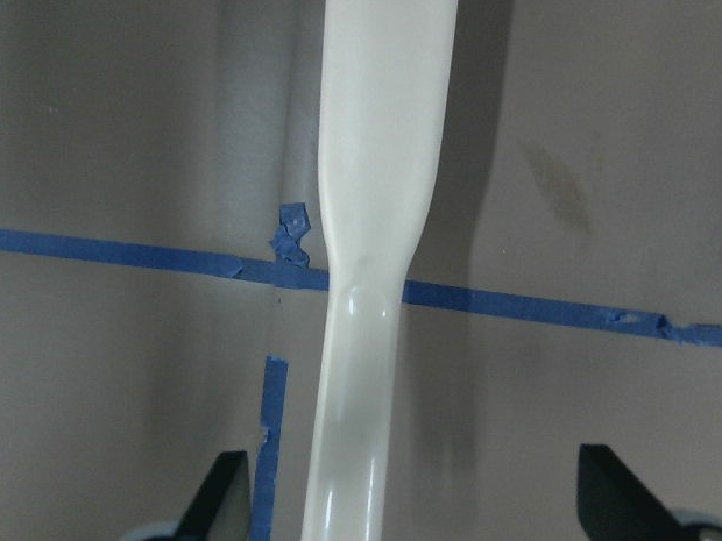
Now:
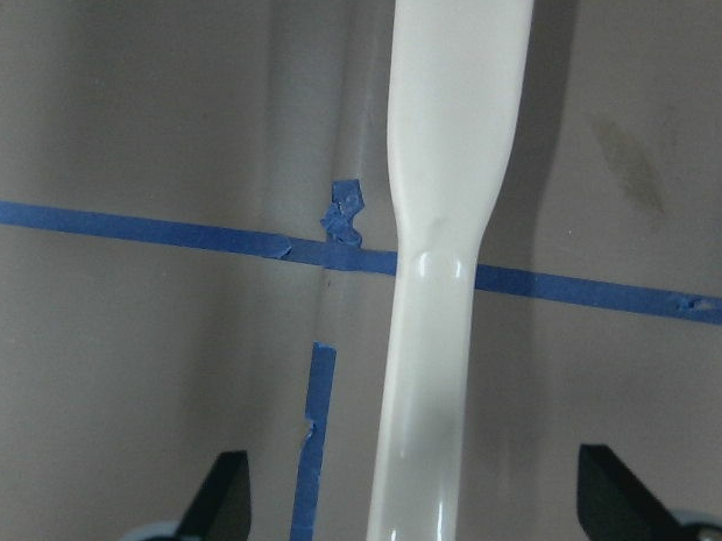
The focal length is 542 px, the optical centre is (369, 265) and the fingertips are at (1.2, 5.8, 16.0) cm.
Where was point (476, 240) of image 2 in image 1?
[401, 275]
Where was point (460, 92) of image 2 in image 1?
[382, 139]
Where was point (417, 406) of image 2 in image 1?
[346, 427]
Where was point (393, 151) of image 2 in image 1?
[322, 192]
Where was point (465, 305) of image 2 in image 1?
[390, 334]
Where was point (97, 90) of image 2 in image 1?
[49, 115]
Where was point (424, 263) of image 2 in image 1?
[352, 296]
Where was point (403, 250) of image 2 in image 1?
[333, 284]
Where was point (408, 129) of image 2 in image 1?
[335, 173]
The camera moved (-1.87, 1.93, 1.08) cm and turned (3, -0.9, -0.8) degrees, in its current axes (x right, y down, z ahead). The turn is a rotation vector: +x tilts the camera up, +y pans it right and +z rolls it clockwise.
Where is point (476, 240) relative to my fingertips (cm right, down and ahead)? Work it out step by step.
Same point in image 1: (401, 275)
Lens distortion: small
Corrected for the turn = (401, 275) rotated by (-3, 0.9, 0.8) degrees = (409, 304)
Shift in x = 409 - 476 = -67 px
Pixels from centre = 409 - 369 = 40 px
Depth = (focal length · move right - pixels from centre · move ahead) / shift = (542 · (-1.87) - 40 · 1.08) / (-67) = (-1013.54 - 43.2) / (-67) = -1056.74 / (-67) = 15.8 cm
Right of the camera = (x - centre x) · depth / focal length = (476 - 369) · 15.8 / 542 = 3.1 cm
Down from the camera = (y - centre y) · depth / focal length = (240 - 265) · 15.8 / 542 = -0.7 cm
Offset = (right, down, depth) - fingertips = (3.1, -0.7, 15.8) - (1.2, 5.8, 16.0) = (1.9, -6.5, -0.2) cm
If I closed now, would that point be between the fingertips? no
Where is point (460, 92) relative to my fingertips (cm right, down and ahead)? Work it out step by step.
Same point in image 1: (382, 139)
Lens distortion: small
Corrected for the turn = (382, 139) rotated by (-3, 0.9, 0.8) degrees = (392, 169)
Shift in y = 169 - 92 = 77 px
Pixels from centre = 169 - 265 = -96 px
Depth = (focal length · move down - pixels from centre · move ahead) / shift = (542 · 1.93 - (-96) · 1.08) / 77 = (1046.06 - (-103.68)) / 77 = 1149.74 / 77 = 14.9 cm
Right of the camera = (x - centre x) · depth / focal length = (460 - 369) · 14.9 / 542 = 2.5 cm
Down from the camera = (y - centre y) · depth / focal length = (92 - 265) · 14.9 / 542 = -4.8 cm
Offset = (right, down, depth) - fingertips = (2.5, -4.8, 14.9) - (1.2, 5.8, 16.0) = (1.3, -10.6, -1.1) cm
If I closed now, would that point be between the fingertips? no
